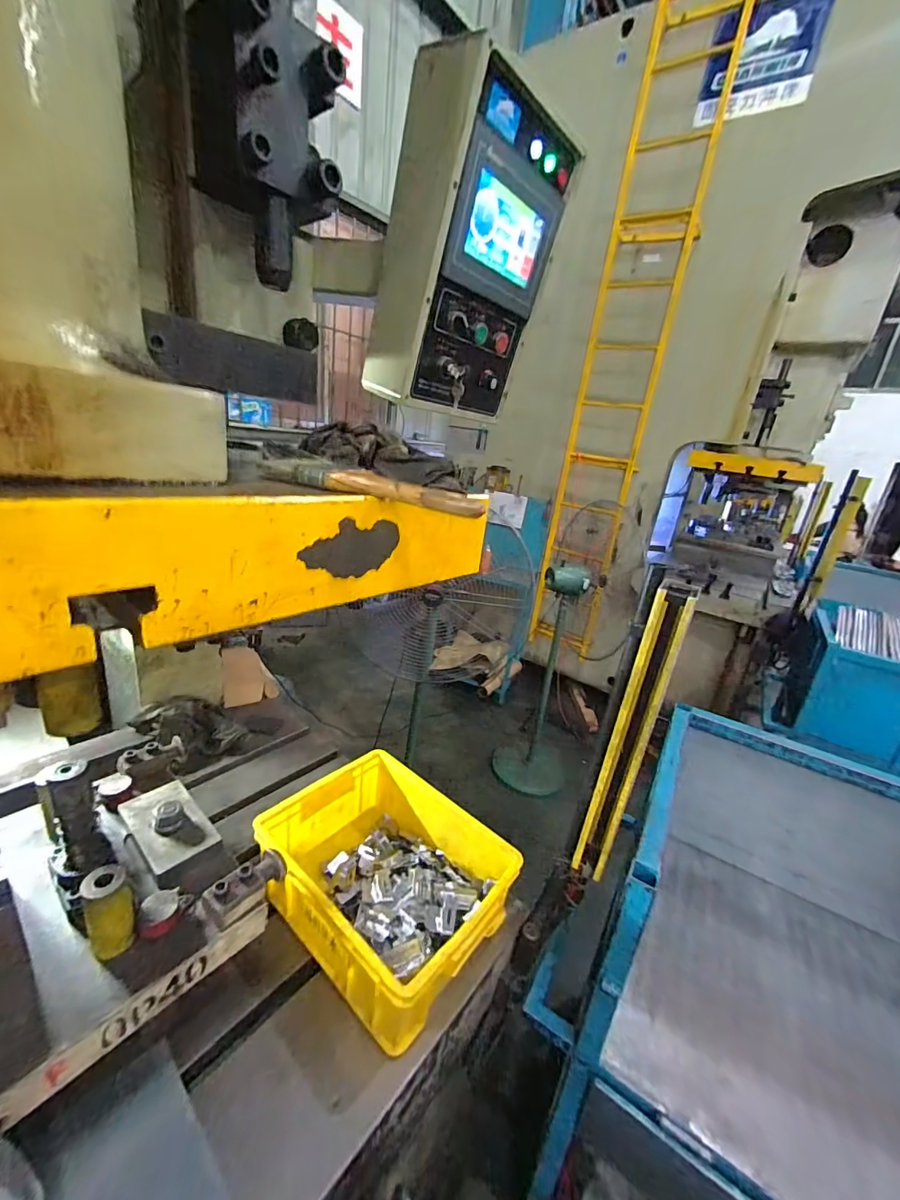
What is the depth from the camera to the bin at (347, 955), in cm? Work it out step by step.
Edge pixels: (256, 816), (462, 969)
Physical size across the line of sight ≈ 40.0 cm
Size in pixels = √((462 - 256)² + (969 - 816)²) = 257 px
Focal length ≈ 450 px
Depth = focal length · physical size / size in pixels = 450 · 40.0 / 257 = 70.0 cm
